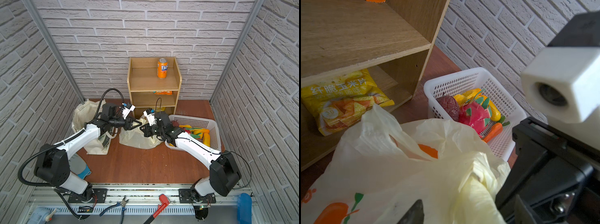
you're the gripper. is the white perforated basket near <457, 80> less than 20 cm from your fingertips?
no
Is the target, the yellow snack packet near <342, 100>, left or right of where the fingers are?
Left, judging by the image.
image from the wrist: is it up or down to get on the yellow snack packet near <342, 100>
Shift up, then it points at the yellow snack packet near <342, 100>.
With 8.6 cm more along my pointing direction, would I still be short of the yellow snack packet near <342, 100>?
yes
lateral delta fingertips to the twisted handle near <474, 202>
0.4 cm right, approximately.
